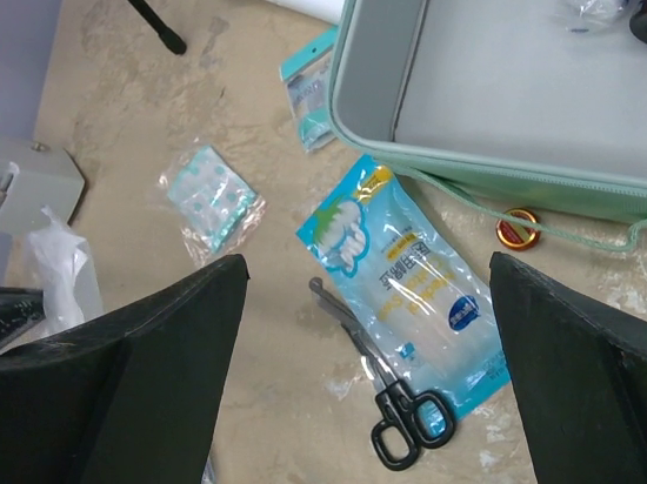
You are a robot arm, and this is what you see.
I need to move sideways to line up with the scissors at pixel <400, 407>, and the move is 2.2 cm to the right.
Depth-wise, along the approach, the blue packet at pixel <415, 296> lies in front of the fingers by 6.5 cm.
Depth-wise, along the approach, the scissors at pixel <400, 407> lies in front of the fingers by 1.1 cm.
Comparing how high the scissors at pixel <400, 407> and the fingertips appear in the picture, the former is lower.
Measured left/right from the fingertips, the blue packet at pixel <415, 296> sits 3.1 cm to the right.
